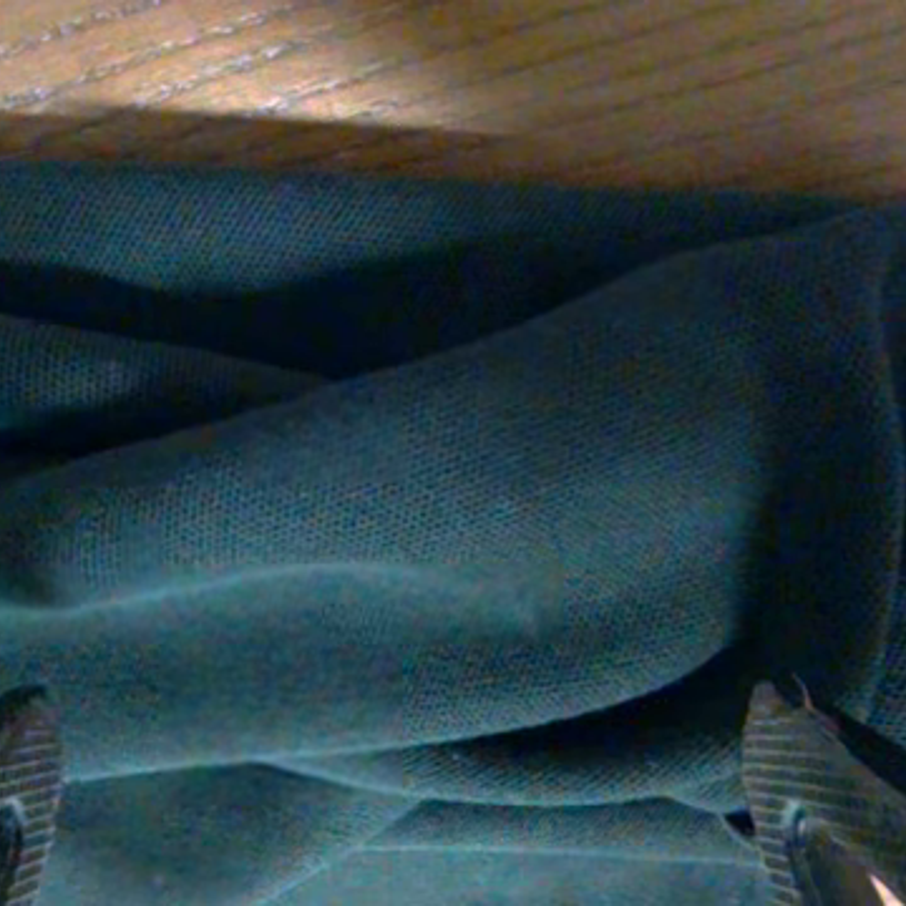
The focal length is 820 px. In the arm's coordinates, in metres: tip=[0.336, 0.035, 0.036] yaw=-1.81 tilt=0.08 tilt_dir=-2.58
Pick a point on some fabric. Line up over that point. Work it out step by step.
Fabric: pixel (383, 474)
Going straight down, the gripper lands at: (384, 606)
Offset right in the image ≈ 0.000 m
Offset up in the image ≈ 0.025 m
Image right, in the arm's axes = (cos(yaw), sin(yaw)) = (cos(-1.81), sin(-1.81)) = (-0.237, -0.972)
Image up, in the arm's axes = (-sin(yaw), cos(yaw)) = (0.972, -0.237)
Move = offset right * image right + offset up * image up = 0.000 * (-0.237, -0.972) + 0.025 * (0.972, -0.237) = (0.024, -0.006) m
New position = tip + move = (0.336, 0.035) + (0.024, -0.006) = (0.360, 0.029) m
Distance to move = sqrt(0.024^2 + (-0.006)^2) = 0.025 m
Lined up before moving (within 0.02 m)? 0.025 >= 0.02, so no
